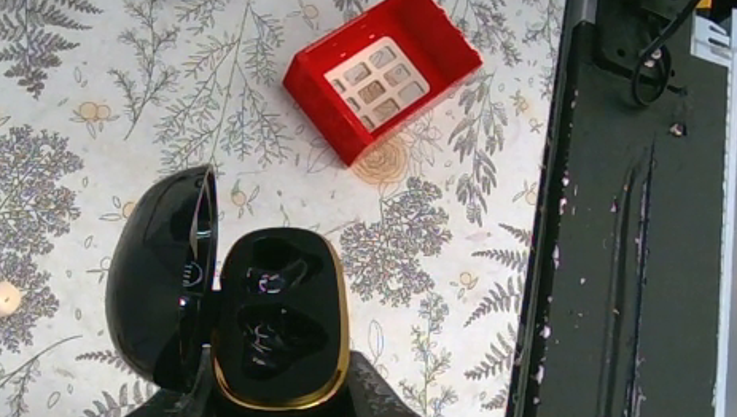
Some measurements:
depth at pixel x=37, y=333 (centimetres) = 31.6
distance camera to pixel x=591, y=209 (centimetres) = 45.4
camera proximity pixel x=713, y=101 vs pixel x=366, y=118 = pixel x=366, y=118
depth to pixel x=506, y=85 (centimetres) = 46.6
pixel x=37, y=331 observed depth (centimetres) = 31.7
